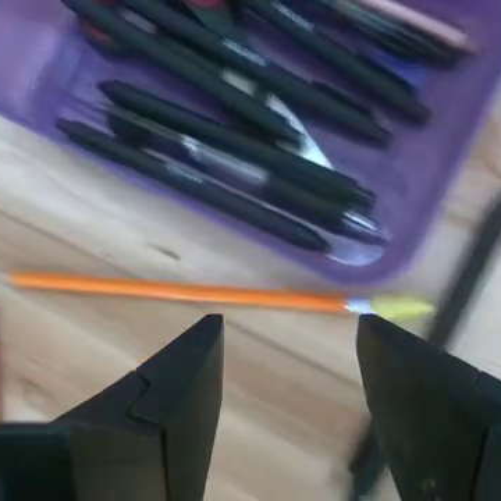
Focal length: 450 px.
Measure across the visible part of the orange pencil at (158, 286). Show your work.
Real span ≈ 19.4 cm
Edges: (10, 274), (432, 310)
Span in pixels = √((432 − 10)² + (310 − 274)²) = 424 px
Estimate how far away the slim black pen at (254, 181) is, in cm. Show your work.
Real span ≈ 13.7 cm
Edges: (108, 116), (383, 238)
Span in pixels = √((383 − 108)² + (238 − 116)²) = 301 px
Distance = focal length × real span / span in pixels = 450 × 13.7 / 301 = 20.5 cm
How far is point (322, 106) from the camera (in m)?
0.20
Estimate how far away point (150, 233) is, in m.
0.21
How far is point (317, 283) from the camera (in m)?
0.20
